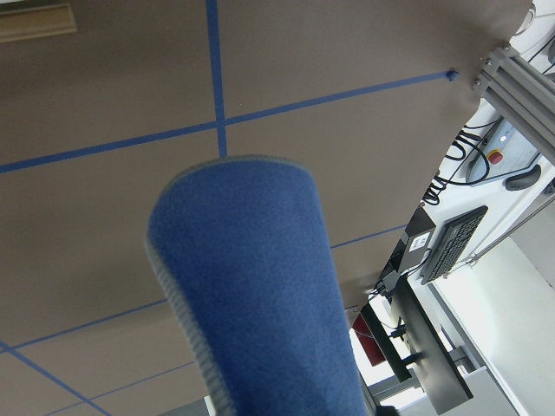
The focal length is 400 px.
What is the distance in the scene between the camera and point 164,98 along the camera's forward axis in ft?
1.354

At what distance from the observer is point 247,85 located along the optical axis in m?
0.439

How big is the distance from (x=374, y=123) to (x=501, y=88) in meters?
0.170

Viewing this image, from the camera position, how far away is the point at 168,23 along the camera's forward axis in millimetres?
356

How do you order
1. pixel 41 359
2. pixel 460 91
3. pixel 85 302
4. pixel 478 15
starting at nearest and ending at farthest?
pixel 478 15 → pixel 460 91 → pixel 85 302 → pixel 41 359

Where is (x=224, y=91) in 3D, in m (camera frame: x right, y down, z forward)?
(-0.058, -0.128, 0.433)

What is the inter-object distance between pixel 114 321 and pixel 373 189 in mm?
526

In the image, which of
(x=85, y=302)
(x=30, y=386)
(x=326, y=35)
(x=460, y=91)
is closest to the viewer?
(x=326, y=35)

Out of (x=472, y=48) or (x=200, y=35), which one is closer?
(x=200, y=35)

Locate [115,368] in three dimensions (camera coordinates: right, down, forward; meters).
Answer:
(-0.366, 0.358, 0.910)

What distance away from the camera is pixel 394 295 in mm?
1196

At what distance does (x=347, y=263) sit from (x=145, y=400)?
735 millimetres

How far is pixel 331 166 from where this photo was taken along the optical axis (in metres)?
0.615

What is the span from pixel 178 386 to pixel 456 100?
1061 millimetres

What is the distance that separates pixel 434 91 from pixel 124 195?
441 millimetres

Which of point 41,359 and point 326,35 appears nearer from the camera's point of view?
point 326,35

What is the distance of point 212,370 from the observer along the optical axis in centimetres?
15.9

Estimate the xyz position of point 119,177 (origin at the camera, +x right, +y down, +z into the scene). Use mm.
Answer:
(-186, -39, 472)

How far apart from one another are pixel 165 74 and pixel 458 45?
14.43 inches

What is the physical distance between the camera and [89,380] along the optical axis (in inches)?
35.88

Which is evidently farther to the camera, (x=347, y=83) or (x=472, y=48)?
(x=472, y=48)

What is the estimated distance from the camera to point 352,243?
86.0 centimetres

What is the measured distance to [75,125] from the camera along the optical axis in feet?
1.309
